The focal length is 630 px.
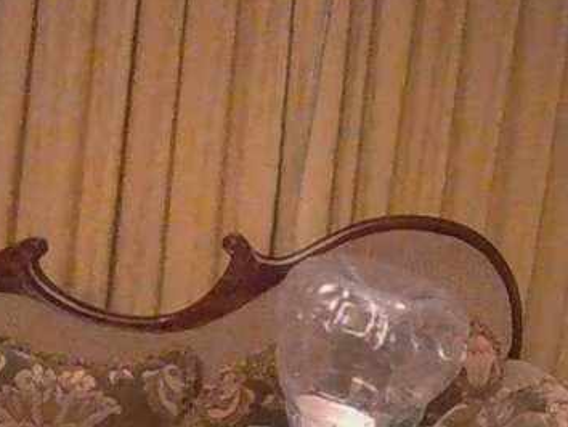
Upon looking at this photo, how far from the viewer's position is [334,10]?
2.265m

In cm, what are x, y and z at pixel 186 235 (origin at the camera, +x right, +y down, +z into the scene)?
(-35.0, 8.3, 229.7)

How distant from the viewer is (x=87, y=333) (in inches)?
66.82

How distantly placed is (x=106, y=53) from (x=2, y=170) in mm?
563

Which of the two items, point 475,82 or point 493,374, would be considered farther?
point 475,82

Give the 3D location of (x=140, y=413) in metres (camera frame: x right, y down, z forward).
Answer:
(-0.340, 0.475, 1.459)

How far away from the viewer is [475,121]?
2.258 meters

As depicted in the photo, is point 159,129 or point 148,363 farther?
point 159,129

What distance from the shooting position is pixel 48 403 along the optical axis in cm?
145.1

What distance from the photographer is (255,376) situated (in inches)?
57.23

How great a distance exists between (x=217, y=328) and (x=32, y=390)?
0.492m

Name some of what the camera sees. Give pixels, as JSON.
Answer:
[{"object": "bottle", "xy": [369, 347]}]

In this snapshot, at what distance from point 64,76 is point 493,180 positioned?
5.128 ft

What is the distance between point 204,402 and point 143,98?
48.39 inches

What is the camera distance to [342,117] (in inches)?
88.69

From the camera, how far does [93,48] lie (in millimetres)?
2291

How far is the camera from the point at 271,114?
225.3 centimetres

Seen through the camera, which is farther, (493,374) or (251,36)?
(251,36)
